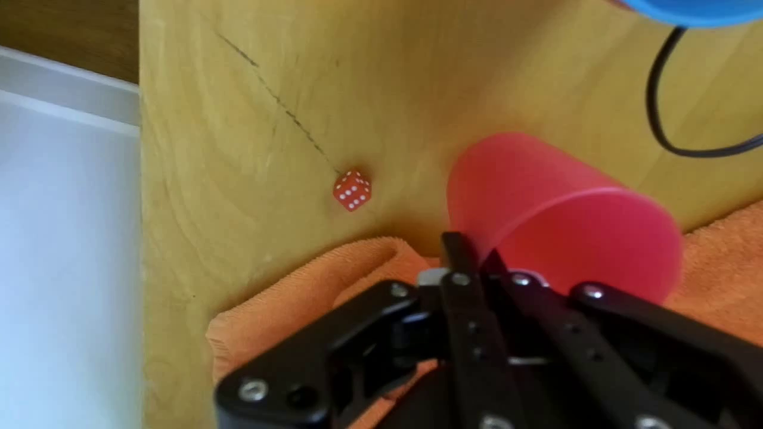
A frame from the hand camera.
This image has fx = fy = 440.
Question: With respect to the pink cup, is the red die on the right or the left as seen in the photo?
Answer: left

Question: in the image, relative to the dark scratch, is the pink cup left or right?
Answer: right

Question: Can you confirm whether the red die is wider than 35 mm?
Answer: No

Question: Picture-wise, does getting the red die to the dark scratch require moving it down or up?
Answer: up

